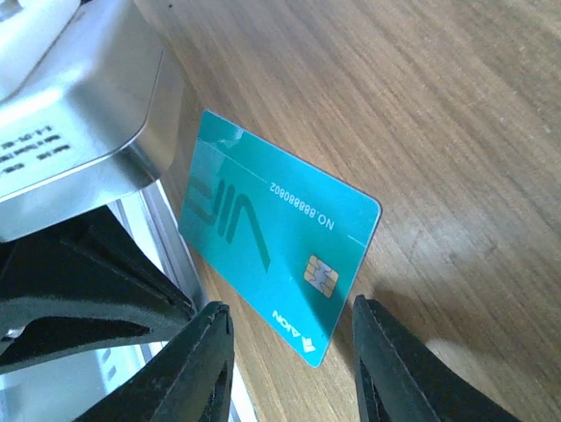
fingertips to the teal credit card along approach axis = 2.9 centimetres
tool-frame planar gripper move to the teal credit card = Left by 0.3 centimetres, then up by 0.9 centimetres
